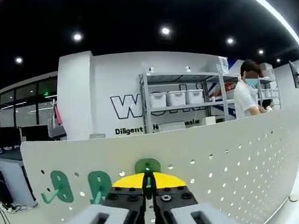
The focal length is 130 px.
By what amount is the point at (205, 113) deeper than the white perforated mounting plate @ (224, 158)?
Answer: roughly 2.67 m
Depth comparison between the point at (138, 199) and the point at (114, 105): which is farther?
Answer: the point at (114, 105)
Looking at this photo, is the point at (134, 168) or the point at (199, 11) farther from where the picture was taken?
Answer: the point at (199, 11)
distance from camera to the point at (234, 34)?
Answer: roughly 2.32 m
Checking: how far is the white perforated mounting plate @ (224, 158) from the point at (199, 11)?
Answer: roughly 2.69 m
